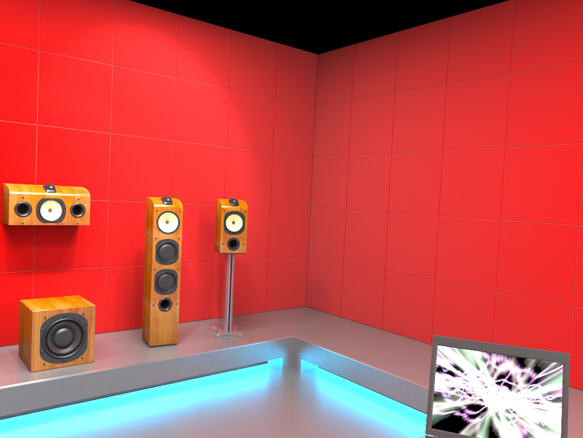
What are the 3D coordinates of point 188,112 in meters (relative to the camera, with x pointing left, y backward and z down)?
(0.84, -4.14, -0.87)

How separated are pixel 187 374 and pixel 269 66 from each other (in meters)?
2.77

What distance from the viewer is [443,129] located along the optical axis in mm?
3842

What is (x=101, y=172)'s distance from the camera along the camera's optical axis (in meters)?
3.73

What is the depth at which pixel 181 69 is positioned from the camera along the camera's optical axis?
4.07m

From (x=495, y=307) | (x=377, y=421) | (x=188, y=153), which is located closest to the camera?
(x=377, y=421)

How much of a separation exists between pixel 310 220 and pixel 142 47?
7.26 feet

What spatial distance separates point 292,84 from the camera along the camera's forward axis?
4.79 meters

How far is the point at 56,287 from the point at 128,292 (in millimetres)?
537

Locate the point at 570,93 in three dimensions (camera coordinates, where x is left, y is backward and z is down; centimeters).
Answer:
(-173, -314, -78)

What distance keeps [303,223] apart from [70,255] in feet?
7.19

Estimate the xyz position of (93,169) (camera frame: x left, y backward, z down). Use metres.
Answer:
(1.45, -3.69, -0.36)

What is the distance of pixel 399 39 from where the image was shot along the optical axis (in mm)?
4177

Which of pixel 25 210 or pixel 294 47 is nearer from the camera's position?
pixel 25 210

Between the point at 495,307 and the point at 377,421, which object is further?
the point at 495,307

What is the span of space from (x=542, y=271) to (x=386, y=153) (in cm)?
158

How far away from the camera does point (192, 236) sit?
423 cm

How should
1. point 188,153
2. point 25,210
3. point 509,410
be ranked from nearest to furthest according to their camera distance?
1. point 509,410
2. point 25,210
3. point 188,153

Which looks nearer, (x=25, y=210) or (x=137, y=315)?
(x=25, y=210)

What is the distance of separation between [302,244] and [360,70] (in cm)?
172

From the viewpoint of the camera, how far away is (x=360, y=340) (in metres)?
3.95

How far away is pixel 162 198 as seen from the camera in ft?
11.7

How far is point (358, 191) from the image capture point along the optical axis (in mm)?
4528
